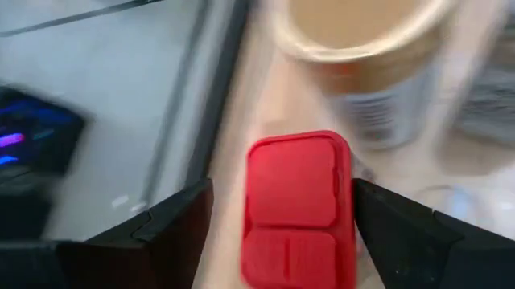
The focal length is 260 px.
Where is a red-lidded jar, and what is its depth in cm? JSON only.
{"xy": [298, 209], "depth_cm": 8.9}
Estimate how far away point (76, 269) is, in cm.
3.8
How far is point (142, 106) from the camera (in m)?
1.687
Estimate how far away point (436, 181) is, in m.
0.155
